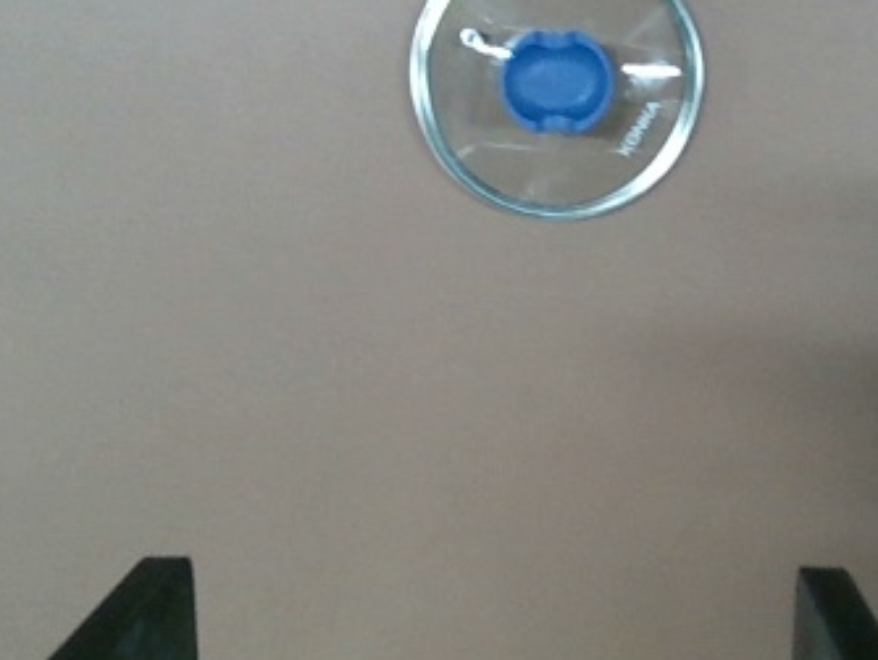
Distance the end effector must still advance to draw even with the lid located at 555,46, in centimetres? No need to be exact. 41
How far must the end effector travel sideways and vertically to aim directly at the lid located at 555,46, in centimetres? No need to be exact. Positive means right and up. [1, 13]
